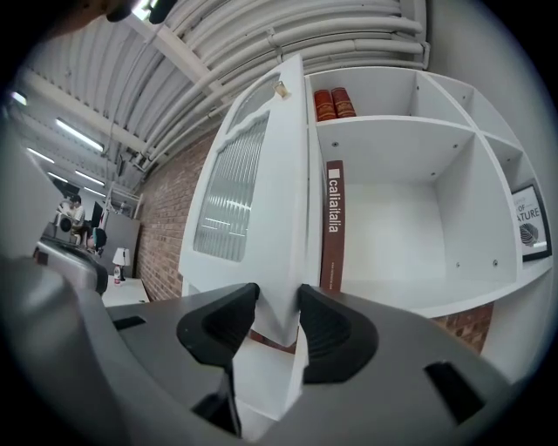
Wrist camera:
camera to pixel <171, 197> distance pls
~1105 millimeters.
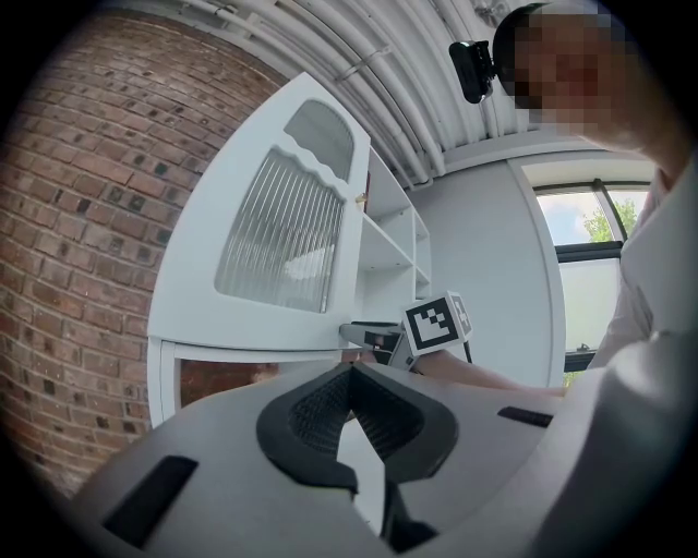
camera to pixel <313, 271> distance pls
~265 millimeters.
